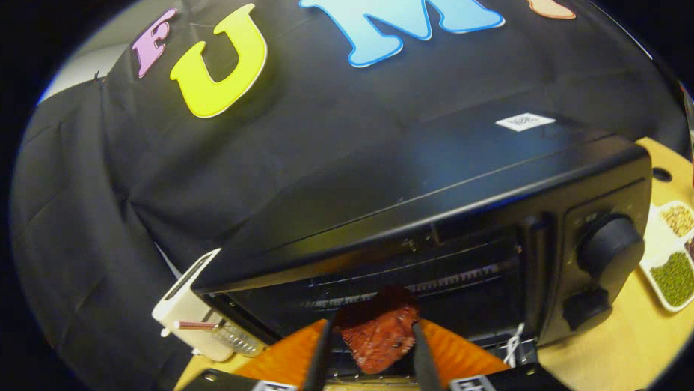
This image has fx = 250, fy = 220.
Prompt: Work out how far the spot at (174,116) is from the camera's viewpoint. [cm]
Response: ~49.2 centimeters.

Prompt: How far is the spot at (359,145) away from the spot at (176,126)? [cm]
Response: ~49.7 centimeters.

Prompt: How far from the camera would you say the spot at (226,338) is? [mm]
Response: ~290 millimeters.

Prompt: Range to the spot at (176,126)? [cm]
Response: ~49.9 centimeters.

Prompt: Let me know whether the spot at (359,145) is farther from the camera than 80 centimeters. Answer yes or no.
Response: No.

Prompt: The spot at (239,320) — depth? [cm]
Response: ~17.7 centimeters.

